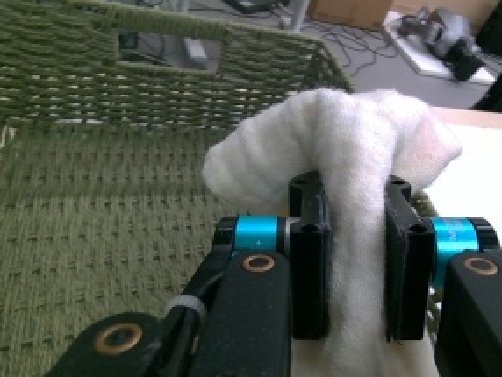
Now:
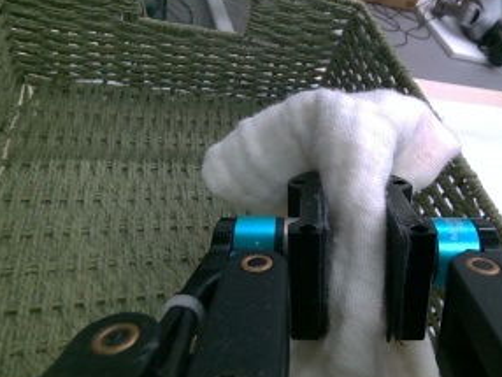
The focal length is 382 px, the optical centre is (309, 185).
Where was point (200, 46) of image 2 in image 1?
[175, 85]
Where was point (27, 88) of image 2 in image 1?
[8, 131]
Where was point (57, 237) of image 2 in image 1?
[44, 273]
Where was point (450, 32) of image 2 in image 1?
[416, 50]
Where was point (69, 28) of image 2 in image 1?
[49, 74]
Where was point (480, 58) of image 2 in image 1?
[445, 74]
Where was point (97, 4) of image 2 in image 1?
[76, 52]
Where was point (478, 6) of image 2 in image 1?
[440, 25]
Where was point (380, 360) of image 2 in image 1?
moved
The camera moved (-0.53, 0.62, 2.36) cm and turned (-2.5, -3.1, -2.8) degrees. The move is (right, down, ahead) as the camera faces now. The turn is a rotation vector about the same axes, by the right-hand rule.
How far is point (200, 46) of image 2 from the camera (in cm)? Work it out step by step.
Same point in image 1: (175, 85)
Lens distortion: small
With the camera's turn undone = (175, 85) rotated by (2.5, 3.1, 2.8) degrees = (202, 63)
Disparity in y = 63 − 46 = 17 px
Pixels from centre = 63 − 185 = -122 px
Depth = (focal length × move down − pixels from centre × move ahead) / disparity = (382 × 0.62 − (-122) × 2.36) / 17 = (236.84 − (-287.92)) / 17 = 524.76 / 17 = 30.9 cm
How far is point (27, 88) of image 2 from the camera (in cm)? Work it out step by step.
Same point in image 1: (8, 131)
Lens distortion: small
With the camera's turn undone = (8, 131) rotated by (2.5, 3.1, 2.8) degrees = (41, 103)
Disparity in y = 103 − 88 = 15 px
Pixels from centre = 103 − 185 = -82 px
Depth = (focal length × move down − pixels from centre × move ahead) / disparity = (382 × 0.62 − (-82) × 2.36) / 15 = (236.84 − (-193.52)) / 15 = 430.36 / 15 = 28.7 cm
